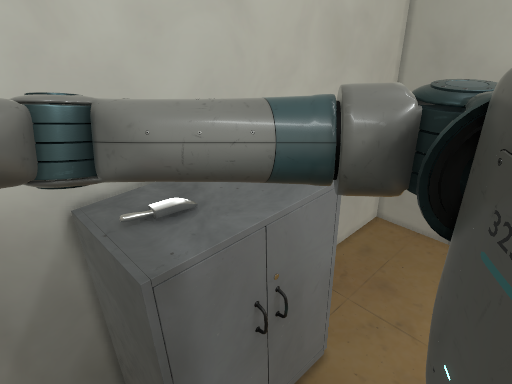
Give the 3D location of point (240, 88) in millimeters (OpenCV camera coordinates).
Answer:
(-60, -403, 1325)

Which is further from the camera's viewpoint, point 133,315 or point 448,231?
point 133,315

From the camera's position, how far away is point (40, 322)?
1069mm

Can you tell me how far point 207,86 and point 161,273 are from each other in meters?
0.73

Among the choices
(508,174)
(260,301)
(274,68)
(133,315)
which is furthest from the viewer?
(274,68)

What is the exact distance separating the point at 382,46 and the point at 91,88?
1628 millimetres

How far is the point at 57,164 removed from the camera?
346 millimetres

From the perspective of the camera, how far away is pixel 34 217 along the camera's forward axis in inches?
37.86

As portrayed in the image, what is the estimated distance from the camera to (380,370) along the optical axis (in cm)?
149.8

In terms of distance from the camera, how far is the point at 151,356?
866 mm

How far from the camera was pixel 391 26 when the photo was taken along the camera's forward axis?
193.6 centimetres

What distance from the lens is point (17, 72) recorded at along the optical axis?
832 millimetres

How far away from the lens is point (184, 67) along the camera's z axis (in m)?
1.13

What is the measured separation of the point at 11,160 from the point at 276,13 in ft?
4.14

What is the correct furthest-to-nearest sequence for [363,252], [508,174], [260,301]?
[363,252] > [260,301] > [508,174]

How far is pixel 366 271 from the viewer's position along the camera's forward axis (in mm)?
2081

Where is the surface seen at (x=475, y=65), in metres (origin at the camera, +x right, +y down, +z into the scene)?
(1.198, -0.690, 1.855)

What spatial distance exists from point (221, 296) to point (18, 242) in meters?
0.59

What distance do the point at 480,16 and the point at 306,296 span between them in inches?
67.20

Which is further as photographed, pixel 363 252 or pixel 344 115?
pixel 363 252

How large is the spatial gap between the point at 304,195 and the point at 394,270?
1323 millimetres

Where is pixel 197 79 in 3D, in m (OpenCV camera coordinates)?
(-0.203, -0.391, 1.182)
